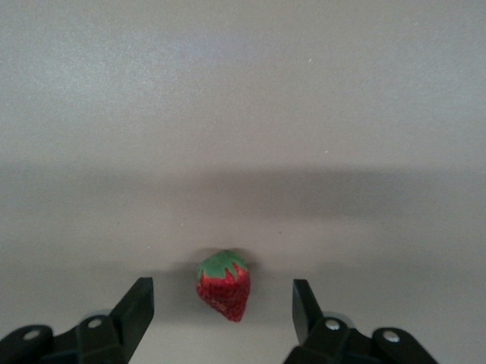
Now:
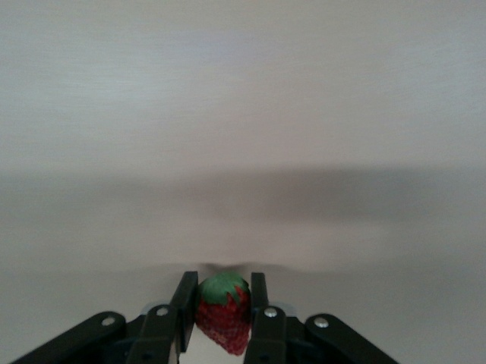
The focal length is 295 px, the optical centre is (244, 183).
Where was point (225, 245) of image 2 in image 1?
[141, 236]
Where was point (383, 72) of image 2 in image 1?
[290, 77]
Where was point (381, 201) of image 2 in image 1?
[289, 198]
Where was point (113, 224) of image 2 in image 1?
[31, 213]
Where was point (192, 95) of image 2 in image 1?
[108, 90]
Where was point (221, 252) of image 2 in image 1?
[137, 243]
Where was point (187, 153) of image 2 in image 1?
[103, 146]
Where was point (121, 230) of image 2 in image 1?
[39, 219]
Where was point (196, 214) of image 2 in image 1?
[113, 205]
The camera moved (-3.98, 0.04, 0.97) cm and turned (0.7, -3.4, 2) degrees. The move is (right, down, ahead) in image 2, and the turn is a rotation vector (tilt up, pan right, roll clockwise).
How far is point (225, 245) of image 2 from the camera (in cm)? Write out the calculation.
In image 1: (141, 236)
Lens distortion: small
Without the rotation = (141, 236) rotated by (-0.7, 3.4, -2) degrees = (162, 242)
Shift in x = 162 - 225 = -63 px
Pixels from centre = 162 - 244 = -82 px
Depth = (focal length × move right - pixels from centre × move ahead) / shift = (295 × (-3.98) - (-82) × 0.97) / (-63) = (-1174.1 - (-79.54)) / (-63) = -1094.56 / (-63) = 17.4 cm
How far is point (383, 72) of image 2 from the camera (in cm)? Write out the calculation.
In image 1: (290, 77)
Lens distortion: small
Without the rotation = (290, 77) rotated by (-0.7, 3.4, -2) degrees = (304, 78)
Shift in x = 304 - 383 = -79 px
Pixels from centre = 304 - 244 = 60 px
Depth = (focal length × move right - pixels from centre × move ahead) / shift = (295 × (-3.98) - 60 × 0.97) / (-79) = (-1174.1 - 58.2) / (-79) = -1232.3 / (-79) = 15.6 cm
